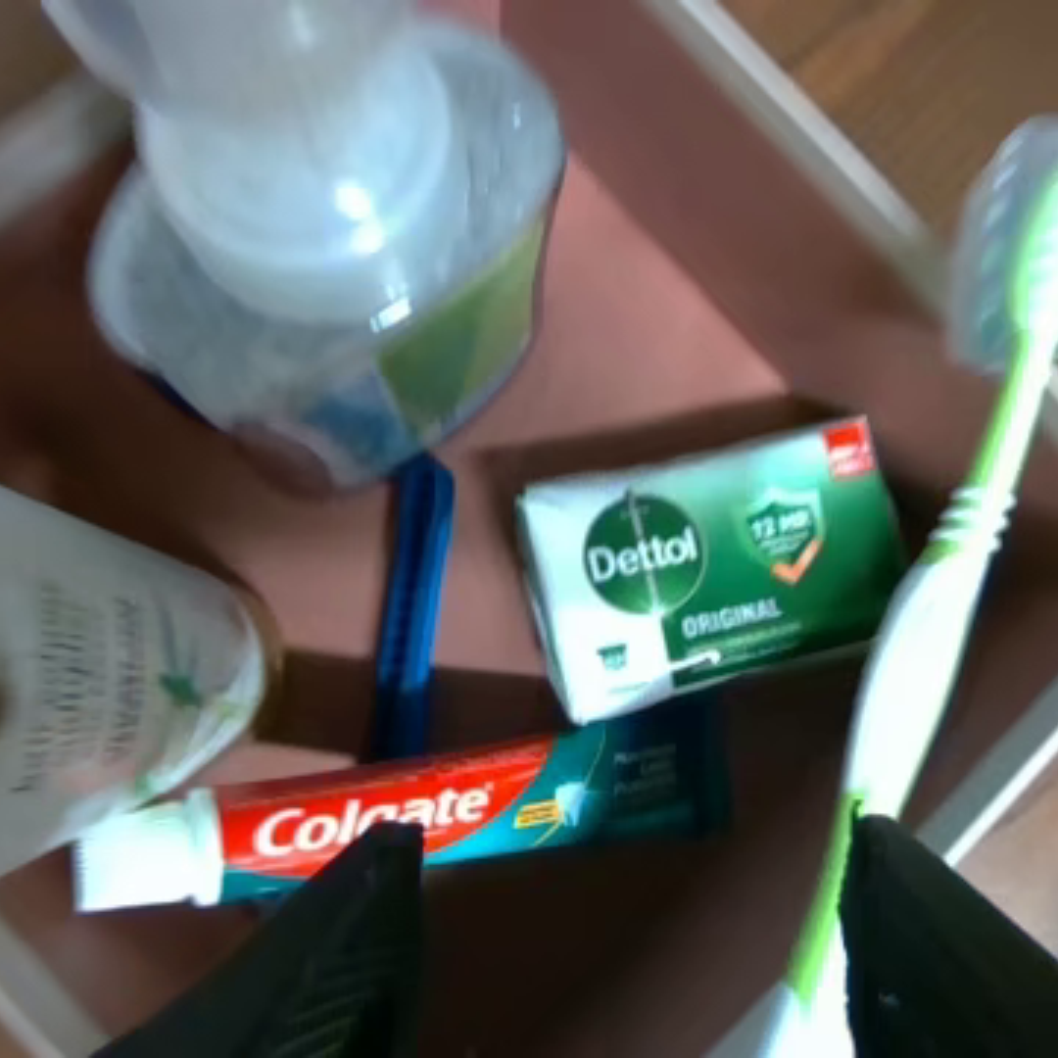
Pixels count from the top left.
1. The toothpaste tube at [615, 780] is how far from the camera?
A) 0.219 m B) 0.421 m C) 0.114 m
A)
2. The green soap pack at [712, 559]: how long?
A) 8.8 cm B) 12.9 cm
A)
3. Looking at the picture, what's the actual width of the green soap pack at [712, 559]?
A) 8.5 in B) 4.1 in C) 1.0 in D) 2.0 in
D)
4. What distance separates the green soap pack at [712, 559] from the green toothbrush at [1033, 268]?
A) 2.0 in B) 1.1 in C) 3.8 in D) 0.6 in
C)
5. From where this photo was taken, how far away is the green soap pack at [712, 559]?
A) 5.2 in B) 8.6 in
B)
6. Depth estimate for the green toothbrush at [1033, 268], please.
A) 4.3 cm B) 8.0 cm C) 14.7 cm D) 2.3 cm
C)
